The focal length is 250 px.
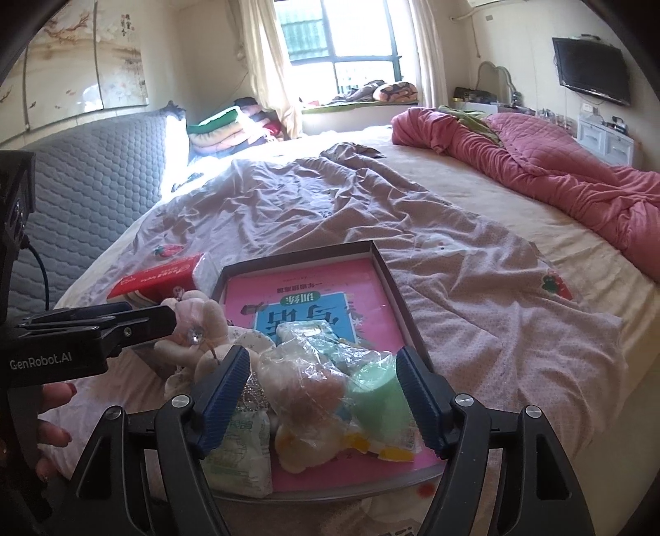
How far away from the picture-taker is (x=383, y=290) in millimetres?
312

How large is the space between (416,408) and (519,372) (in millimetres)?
194

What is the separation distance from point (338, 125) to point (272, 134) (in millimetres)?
913

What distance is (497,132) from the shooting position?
0.717 metres

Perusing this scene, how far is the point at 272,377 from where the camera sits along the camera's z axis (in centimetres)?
15.2

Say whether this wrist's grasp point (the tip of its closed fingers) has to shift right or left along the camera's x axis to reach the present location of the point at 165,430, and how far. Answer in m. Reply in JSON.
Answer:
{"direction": "left", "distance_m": 0.048}

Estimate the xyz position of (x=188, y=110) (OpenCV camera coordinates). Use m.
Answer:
(-1.347, -1.696, 1.814)

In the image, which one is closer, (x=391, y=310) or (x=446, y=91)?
(x=391, y=310)

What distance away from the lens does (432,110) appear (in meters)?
0.897

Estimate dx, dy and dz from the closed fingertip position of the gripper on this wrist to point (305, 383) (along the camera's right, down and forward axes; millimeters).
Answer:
(-13, 23, 12)

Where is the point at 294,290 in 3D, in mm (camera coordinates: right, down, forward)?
(-40, 10, 336)

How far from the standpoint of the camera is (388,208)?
493mm

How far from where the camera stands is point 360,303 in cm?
30.2

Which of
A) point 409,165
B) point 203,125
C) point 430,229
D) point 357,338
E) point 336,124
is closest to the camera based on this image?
point 357,338

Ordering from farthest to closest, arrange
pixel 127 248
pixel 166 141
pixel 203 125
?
pixel 203 125
pixel 166 141
pixel 127 248

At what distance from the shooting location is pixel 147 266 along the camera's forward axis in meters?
0.485

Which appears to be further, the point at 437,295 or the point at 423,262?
the point at 423,262

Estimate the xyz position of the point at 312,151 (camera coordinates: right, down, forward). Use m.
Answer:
(-0.058, -0.577, 1.023)

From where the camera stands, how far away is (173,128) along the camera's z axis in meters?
1.282

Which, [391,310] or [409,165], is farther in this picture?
[409,165]

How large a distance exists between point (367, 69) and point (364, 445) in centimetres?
394.8

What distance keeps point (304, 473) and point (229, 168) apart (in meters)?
0.826

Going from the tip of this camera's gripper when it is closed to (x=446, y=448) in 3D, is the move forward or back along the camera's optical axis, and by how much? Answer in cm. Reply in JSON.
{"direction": "back", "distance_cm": 7.1}

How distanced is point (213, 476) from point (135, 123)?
1.611m

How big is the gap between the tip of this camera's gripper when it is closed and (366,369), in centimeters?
4.1

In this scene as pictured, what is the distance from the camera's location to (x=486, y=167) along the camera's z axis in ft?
2.027

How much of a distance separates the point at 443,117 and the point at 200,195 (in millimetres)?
939
